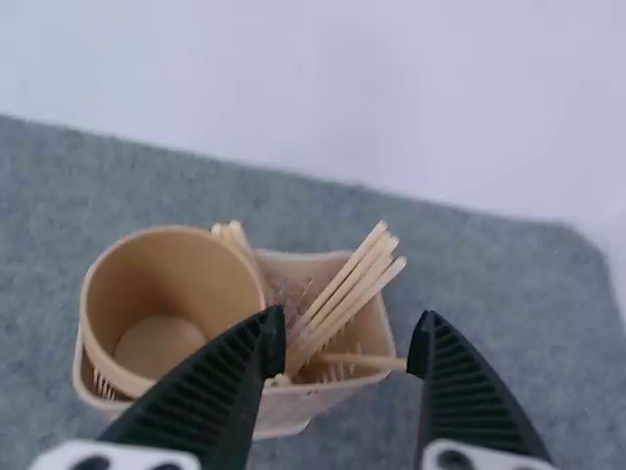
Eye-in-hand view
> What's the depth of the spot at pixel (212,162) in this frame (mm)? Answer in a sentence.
The spot at pixel (212,162) sits 480 millimetres from the camera.
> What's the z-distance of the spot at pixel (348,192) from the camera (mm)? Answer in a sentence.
The camera is separated from the spot at pixel (348,192) by 504 millimetres.
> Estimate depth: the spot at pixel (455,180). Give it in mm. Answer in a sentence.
The spot at pixel (455,180) is at a depth of 531 millimetres.
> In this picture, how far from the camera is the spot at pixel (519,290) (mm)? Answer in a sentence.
The image puts the spot at pixel (519,290) at a depth of 482 millimetres.
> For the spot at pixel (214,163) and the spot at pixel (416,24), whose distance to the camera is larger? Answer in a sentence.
Between the spot at pixel (214,163) and the spot at pixel (416,24), the greater distance from the camera belongs to the spot at pixel (214,163).
